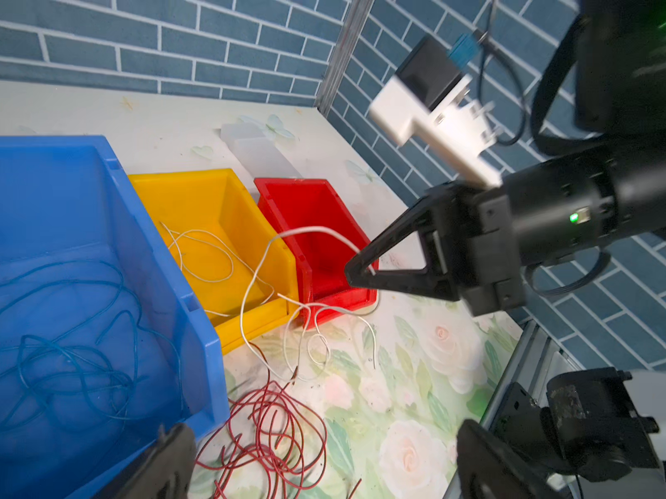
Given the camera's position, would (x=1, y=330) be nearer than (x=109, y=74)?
Yes

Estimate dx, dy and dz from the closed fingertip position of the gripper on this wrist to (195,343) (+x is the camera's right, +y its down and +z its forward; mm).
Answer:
(-86, 1, 83)

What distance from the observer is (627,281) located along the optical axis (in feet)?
1.587

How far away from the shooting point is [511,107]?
533 millimetres

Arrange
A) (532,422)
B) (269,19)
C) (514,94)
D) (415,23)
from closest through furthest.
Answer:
1. (532,422)
2. (514,94)
3. (269,19)
4. (415,23)

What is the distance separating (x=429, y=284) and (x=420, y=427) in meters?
0.231

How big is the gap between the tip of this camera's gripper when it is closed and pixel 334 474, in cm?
21.7

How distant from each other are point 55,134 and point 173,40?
252 millimetres

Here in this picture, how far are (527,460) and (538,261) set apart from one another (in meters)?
0.312

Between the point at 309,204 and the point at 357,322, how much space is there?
17.6 centimetres

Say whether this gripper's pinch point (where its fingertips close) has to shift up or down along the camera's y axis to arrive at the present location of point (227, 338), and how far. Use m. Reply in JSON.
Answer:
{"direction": "down", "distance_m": 0.022}

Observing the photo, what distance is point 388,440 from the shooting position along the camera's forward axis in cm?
29.8

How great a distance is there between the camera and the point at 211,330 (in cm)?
17.5

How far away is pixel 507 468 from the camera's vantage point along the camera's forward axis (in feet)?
0.197

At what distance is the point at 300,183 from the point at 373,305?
193 millimetres

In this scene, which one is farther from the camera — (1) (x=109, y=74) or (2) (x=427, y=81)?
(1) (x=109, y=74)

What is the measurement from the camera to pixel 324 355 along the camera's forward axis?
325 millimetres

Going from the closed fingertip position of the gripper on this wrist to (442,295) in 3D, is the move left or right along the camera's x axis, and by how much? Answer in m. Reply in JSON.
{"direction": "right", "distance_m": 0.072}

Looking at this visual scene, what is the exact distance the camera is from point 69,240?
26.3cm

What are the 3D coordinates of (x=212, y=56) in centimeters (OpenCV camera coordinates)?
(-23.0, -34.1, 54.6)

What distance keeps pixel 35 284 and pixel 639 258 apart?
31.22 inches

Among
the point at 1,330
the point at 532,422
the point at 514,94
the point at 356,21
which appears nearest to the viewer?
the point at 1,330

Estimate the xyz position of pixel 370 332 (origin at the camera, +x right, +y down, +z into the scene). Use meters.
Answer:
(0.049, 0.107, 0.378)

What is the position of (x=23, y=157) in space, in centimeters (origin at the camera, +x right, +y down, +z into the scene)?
(-22.8, -6.4, 20.2)

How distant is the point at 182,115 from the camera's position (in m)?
0.485

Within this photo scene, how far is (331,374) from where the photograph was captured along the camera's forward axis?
12.40 inches
